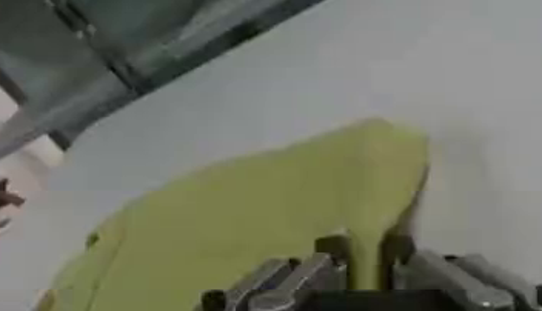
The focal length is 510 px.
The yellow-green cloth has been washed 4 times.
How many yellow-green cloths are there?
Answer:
Just one
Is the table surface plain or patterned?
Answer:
Plain
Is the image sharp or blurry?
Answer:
Blurry
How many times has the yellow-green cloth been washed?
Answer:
The yellow-green cloth has been washed 4 times.
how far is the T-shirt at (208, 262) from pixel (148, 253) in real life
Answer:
~2.9 in.
